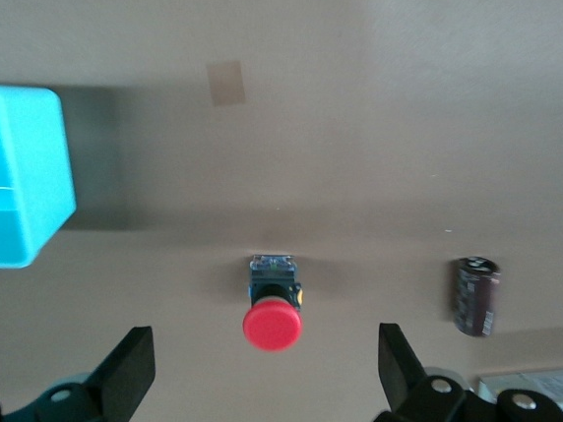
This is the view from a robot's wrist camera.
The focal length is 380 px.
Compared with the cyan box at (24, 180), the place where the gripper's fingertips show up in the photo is lower.
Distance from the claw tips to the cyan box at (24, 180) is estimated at 0.170 m.
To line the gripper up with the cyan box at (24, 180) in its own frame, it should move 0.146 m left and 0.063 m up.
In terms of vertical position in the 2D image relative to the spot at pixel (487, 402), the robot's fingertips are further up.
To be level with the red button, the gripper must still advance 0.081 m.
